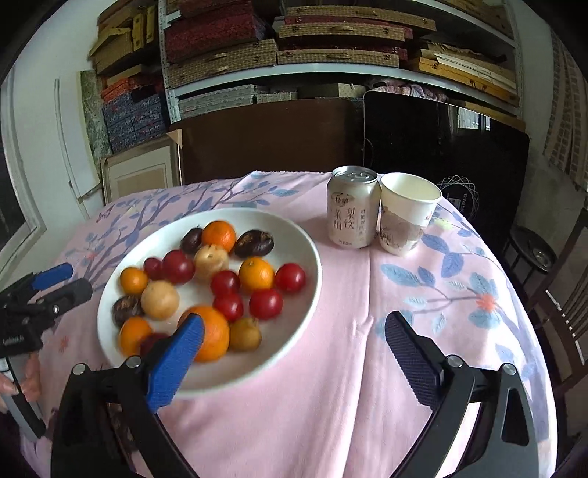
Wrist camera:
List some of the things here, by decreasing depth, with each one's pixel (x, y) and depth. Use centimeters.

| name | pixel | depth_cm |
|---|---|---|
| metal shelf | [173, 94] | 81.2 |
| dark brown fruit | [190, 243] | 26.5 |
| dark brown fruit | [253, 243] | 25.8 |
| white plate | [292, 244] | 25.7 |
| orange fruit | [221, 233] | 25.7 |
| red cherry tomato | [153, 266] | 23.5 |
| red cherry tomato | [178, 268] | 22.1 |
| red cherry tomato | [223, 282] | 21.0 |
| orange fruit | [133, 280] | 20.9 |
| red cherry tomato | [290, 277] | 20.8 |
| orange fruit | [255, 273] | 20.7 |
| paper cup | [409, 202] | 20.4 |
| red cherry tomato | [264, 304] | 18.8 |
| red cherry tomato | [231, 306] | 18.7 |
| dark brown fruit | [126, 307] | 18.6 |
| orange fruit | [135, 330] | 15.7 |
| orange fruit | [215, 345] | 15.0 |

